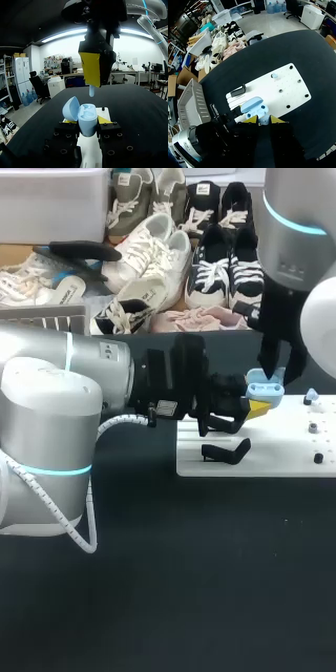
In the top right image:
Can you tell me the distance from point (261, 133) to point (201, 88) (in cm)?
38.4

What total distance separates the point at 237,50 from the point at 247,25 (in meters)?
1.689

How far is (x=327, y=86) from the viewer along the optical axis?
19.2 cm

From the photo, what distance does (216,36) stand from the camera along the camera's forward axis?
686 millimetres

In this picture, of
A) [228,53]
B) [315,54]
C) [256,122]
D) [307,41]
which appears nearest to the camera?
[256,122]

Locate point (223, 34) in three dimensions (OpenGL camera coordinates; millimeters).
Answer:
(-375, 613, -717)

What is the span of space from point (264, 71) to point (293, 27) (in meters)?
1.906

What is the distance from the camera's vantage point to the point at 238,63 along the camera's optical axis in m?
0.323

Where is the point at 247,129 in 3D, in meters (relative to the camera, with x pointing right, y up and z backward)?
(-0.006, -0.052, -0.073)

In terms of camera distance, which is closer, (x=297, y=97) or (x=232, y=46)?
(x=297, y=97)

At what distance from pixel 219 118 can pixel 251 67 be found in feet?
0.739

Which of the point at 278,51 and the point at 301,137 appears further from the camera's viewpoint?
the point at 278,51

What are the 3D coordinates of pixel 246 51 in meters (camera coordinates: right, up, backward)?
(-0.029, 0.157, -0.332)

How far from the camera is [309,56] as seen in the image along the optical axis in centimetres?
24.5

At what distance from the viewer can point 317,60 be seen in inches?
9.01

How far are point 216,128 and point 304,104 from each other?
28.7 cm

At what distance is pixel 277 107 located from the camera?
0.749 feet

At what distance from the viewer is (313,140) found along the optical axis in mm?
155

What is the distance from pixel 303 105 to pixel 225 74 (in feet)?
1.168

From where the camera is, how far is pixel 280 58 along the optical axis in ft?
0.911

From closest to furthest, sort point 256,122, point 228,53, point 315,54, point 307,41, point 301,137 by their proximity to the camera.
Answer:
1. point 256,122
2. point 301,137
3. point 315,54
4. point 307,41
5. point 228,53

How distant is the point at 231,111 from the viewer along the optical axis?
149 millimetres

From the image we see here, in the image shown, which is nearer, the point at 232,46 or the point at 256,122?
the point at 256,122
